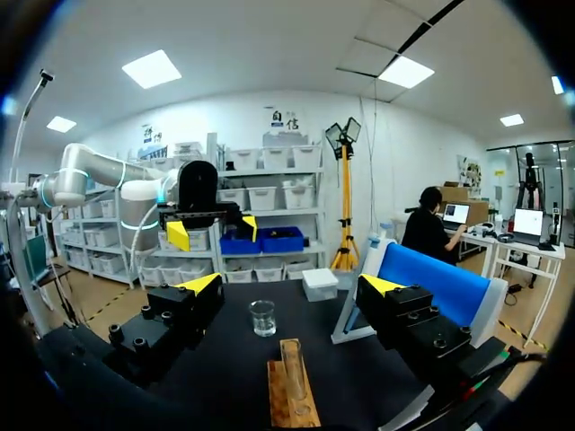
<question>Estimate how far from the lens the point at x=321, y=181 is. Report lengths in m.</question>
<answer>2.234 metres</answer>
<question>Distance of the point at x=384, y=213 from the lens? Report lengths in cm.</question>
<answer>257.8 centimetres</answer>
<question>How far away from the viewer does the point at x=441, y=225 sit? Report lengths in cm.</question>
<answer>119.7 centimetres</answer>
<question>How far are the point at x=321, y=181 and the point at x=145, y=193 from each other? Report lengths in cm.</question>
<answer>204.8 centimetres</answer>
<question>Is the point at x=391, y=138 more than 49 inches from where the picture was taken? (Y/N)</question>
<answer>Y</answer>
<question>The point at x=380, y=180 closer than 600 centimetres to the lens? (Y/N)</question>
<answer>Y</answer>
